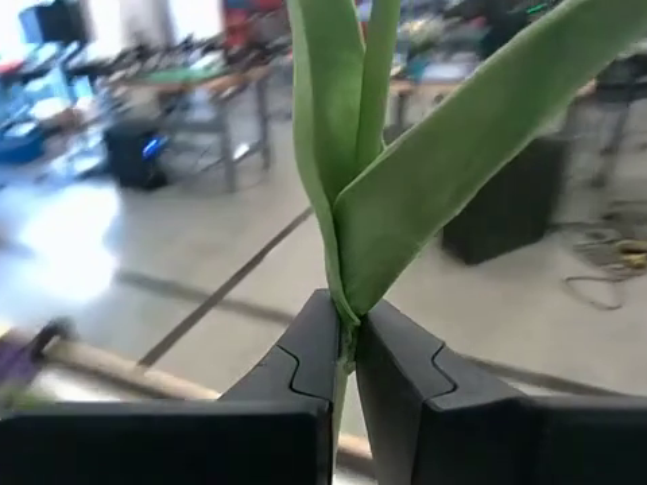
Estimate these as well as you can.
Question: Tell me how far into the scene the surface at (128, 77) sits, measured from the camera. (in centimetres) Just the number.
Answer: 363.5

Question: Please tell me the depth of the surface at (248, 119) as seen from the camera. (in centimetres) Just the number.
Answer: 419.1

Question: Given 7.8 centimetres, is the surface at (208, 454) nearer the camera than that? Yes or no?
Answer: Yes.

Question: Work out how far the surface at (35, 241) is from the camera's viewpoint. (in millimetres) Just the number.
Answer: 2966

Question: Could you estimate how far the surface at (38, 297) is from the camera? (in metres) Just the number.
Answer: 2.393

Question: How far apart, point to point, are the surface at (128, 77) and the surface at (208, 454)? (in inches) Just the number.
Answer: 165.4

